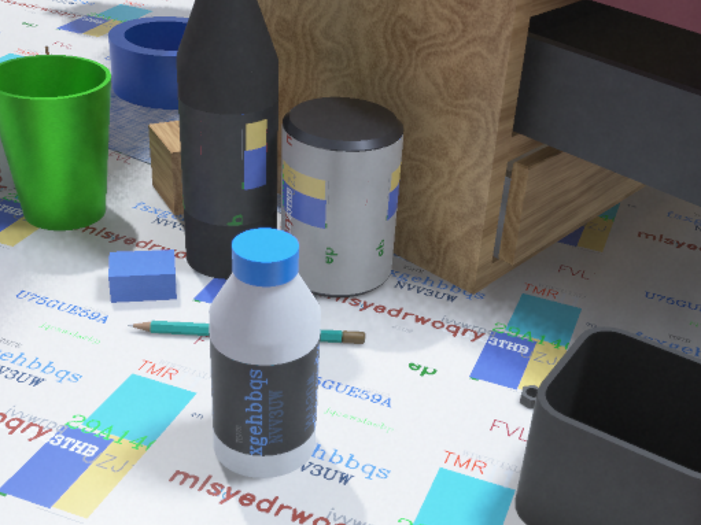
- I'm trying to figure out if the block at 141,276 or the bottle at 264,358 is closer to the camera. Which? Tell me briefly.
- The bottle, I think.
- Work out how far the can at 342,192 is from the camera's viewpoint. (Unit: mm) Tell me briefly.
- Estimated at 578 millimetres.
- Depth estimate for pixel 531,132, please. (Unit: mm) Tell me briefly.
- Estimated at 586 millimetres.
